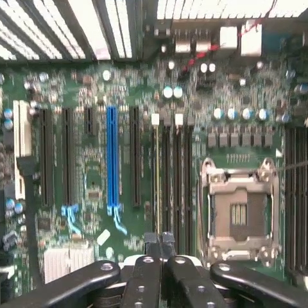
the empty processor socket at <241, 206> distance from lens	237 millimeters
pixel <257, 149> observed depth	239 millimeters
camera proximity pixel <272, 115> vs pixel <72, 285>	pixel <72, 285>
camera range to pixel <192, 297>	78 millimeters
depth of pixel <207, 49>	223 millimeters
pixel <149, 158> camera range	235 millimeters
camera range to pixel <223, 185>	233 millimeters
